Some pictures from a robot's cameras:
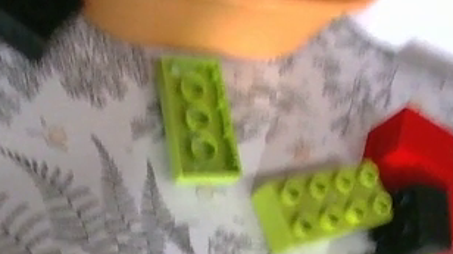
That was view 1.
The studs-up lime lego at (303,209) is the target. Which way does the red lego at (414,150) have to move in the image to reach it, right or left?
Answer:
left
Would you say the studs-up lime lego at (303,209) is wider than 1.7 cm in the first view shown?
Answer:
yes
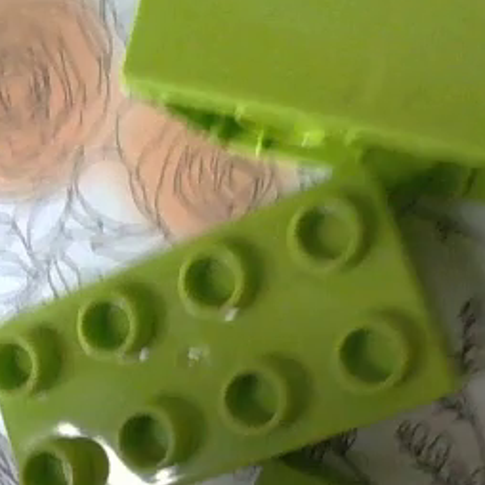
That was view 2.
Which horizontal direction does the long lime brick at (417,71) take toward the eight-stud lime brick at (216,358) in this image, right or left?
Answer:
left
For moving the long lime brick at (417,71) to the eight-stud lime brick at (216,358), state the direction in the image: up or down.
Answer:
down
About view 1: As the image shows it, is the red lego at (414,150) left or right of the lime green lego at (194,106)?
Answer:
right
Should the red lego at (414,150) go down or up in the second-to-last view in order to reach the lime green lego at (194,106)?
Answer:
up
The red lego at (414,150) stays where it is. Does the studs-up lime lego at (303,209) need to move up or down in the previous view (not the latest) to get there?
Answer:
up
